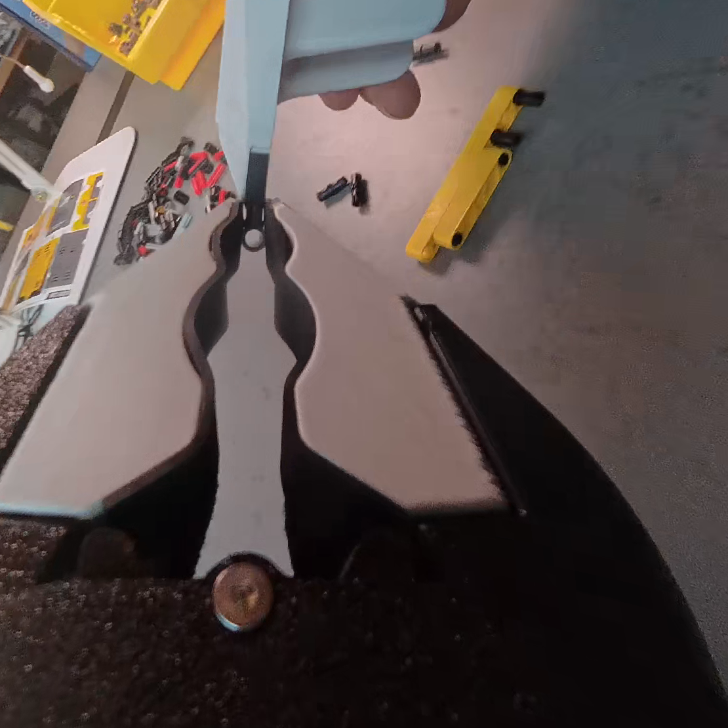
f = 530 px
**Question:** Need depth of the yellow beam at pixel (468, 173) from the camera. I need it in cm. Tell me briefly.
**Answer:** I'd estimate 19 centimeters.

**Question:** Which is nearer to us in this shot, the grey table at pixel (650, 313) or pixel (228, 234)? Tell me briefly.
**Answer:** The closer one is pixel (228, 234).

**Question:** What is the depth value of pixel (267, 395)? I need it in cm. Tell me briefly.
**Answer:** Close to 23 centimeters.

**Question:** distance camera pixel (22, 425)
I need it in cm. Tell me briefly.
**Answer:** Roughly 7 centimeters.

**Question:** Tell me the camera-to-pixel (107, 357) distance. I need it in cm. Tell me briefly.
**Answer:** About 8 centimeters from the camera.

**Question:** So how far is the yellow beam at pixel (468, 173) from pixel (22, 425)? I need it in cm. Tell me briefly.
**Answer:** approx 17 centimeters

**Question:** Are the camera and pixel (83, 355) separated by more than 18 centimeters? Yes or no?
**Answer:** No.

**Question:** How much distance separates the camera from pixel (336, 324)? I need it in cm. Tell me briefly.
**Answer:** Close to 9 centimeters.

